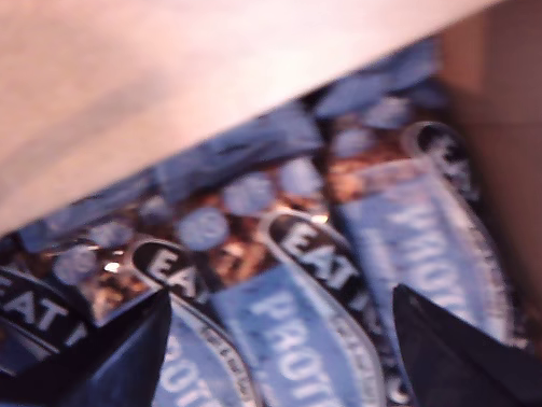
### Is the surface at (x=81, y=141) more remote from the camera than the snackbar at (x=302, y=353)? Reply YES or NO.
NO

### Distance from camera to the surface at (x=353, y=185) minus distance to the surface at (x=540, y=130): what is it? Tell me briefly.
Roughly 20 millimetres farther from the camera.

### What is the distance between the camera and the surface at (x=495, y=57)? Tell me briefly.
Roughly 113 millimetres from the viewpoint.

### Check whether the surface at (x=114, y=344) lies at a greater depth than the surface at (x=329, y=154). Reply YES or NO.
NO

